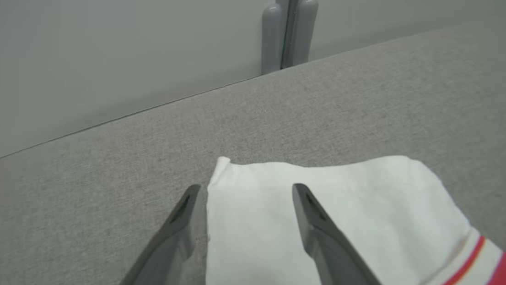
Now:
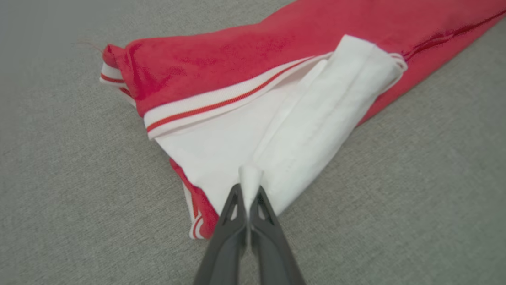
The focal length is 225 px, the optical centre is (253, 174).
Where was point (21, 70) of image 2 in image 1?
[11, 270]
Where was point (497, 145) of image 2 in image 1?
out of view
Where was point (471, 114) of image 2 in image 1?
out of view
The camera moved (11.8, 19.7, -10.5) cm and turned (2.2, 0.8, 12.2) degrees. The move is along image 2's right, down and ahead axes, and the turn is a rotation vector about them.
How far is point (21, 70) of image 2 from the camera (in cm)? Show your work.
Same point in image 1: (11, 270)
Lens distortion: too large to triangulate
Depth ≈ 22.0 cm
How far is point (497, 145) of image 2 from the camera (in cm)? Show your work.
Same point in image 1: out of view, so can't triangulate
Depth ≈ 14.5 cm
